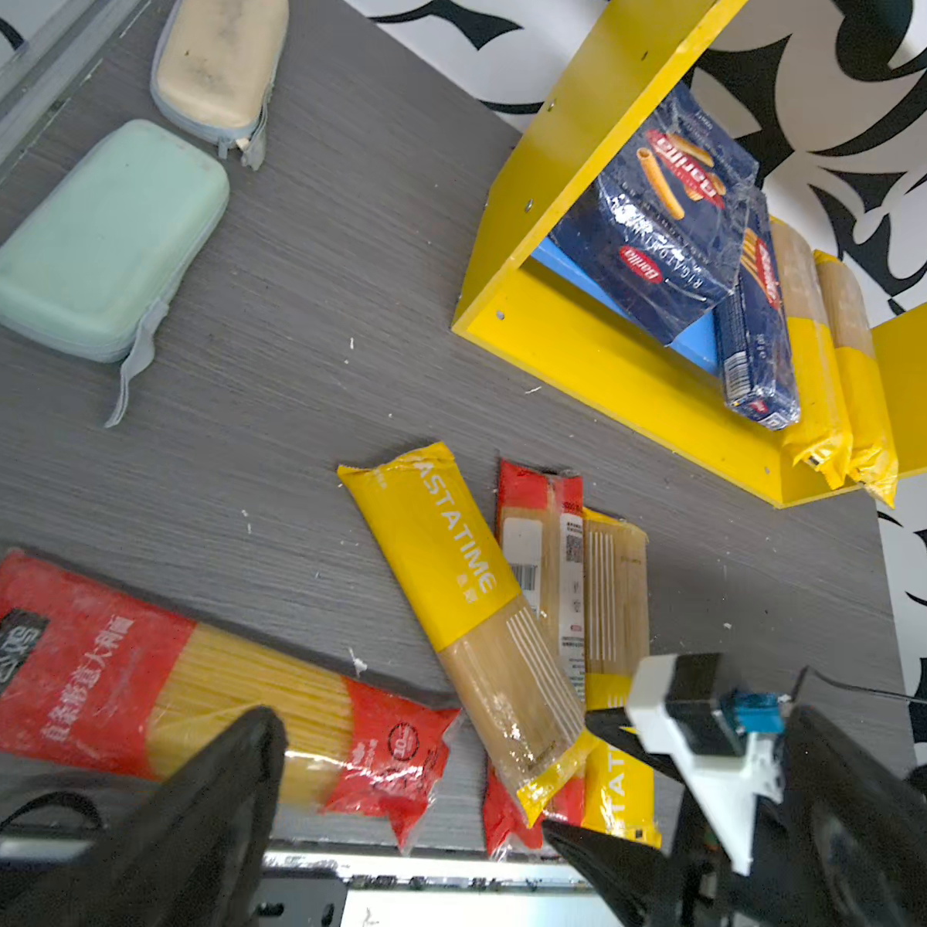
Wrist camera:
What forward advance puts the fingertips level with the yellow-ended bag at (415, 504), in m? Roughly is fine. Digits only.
0.29
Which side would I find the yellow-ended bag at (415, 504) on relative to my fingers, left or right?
left
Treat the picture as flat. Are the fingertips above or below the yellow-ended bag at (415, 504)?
below
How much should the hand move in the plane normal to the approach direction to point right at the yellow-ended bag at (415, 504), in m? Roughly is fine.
0.08 to the left / 0.14 down
